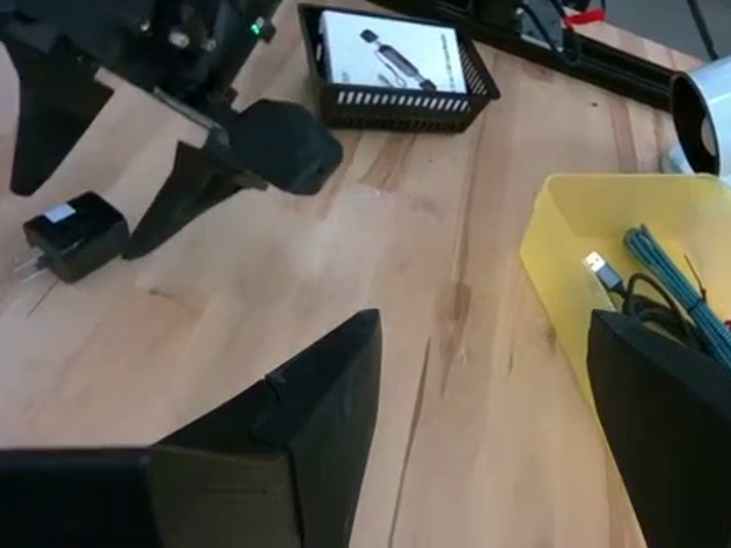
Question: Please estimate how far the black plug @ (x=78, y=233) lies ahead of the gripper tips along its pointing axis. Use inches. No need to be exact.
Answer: 7 inches

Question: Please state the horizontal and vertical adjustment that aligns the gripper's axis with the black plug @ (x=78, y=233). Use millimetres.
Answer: left 204 millimetres, then down 38 millimetres

